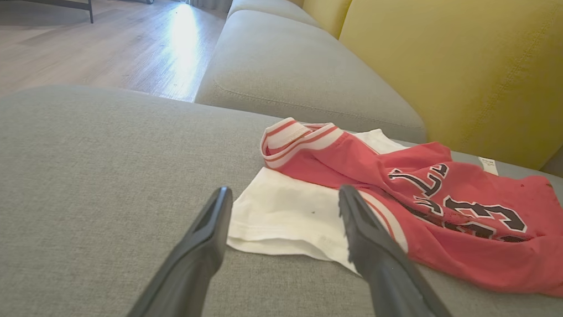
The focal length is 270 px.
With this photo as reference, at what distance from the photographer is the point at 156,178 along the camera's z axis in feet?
0.769

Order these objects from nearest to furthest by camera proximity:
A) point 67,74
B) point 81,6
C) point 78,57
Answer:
point 67,74 < point 78,57 < point 81,6

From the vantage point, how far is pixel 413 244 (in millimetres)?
211

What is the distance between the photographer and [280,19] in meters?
1.312

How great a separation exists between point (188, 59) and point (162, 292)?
1793mm

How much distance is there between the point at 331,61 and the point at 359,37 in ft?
1.726

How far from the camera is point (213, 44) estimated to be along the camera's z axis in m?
2.051

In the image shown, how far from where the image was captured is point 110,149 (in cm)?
25.7

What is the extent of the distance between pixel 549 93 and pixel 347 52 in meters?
0.659

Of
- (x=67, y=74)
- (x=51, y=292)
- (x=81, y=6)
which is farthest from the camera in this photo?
(x=81, y=6)

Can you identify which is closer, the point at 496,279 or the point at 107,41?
the point at 496,279

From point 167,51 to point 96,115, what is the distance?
5.144 feet

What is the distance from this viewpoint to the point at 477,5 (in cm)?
64.5

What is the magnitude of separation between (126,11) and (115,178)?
2607 mm

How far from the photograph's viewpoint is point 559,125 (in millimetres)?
602

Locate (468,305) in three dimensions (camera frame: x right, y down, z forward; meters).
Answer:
(0.144, 0.113, 0.196)

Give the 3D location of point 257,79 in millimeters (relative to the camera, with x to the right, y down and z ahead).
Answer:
(-51, -170, 591)

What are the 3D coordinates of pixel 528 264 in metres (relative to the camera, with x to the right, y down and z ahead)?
(0.198, 0.084, 0.203)

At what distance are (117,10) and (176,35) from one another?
664mm

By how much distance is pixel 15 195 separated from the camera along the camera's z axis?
19.3 centimetres

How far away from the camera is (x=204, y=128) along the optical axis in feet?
1.079

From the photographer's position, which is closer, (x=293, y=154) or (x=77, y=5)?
(x=293, y=154)

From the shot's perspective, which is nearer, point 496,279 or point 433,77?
point 496,279
